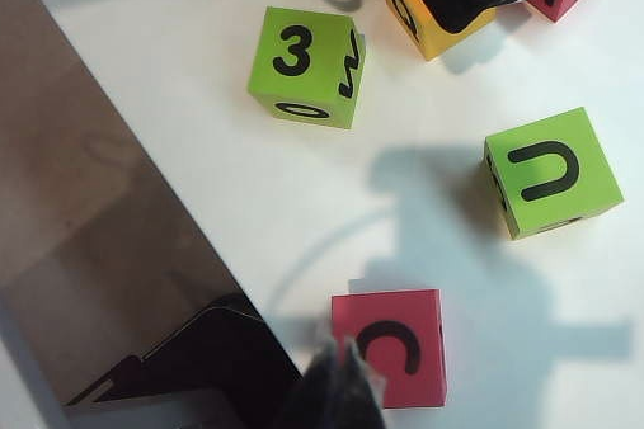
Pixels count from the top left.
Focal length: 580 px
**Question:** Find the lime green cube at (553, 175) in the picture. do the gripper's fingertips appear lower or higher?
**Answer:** lower

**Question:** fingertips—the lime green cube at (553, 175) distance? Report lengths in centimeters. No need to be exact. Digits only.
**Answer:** 21

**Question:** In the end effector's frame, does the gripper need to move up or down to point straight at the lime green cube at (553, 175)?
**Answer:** down

